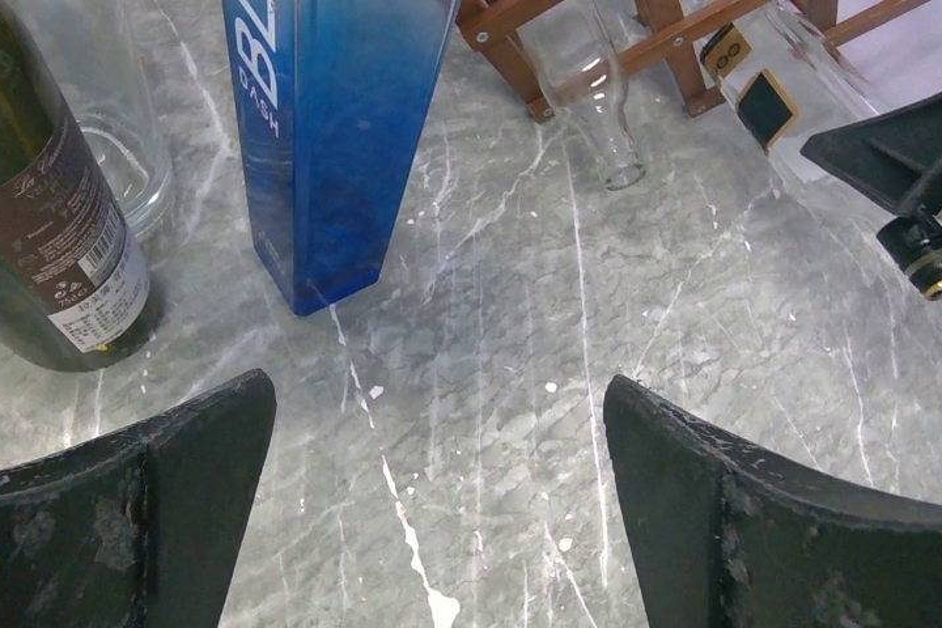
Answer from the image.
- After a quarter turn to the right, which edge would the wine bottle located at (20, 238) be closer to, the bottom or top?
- top
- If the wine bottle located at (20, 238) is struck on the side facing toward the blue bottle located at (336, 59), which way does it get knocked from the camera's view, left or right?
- left
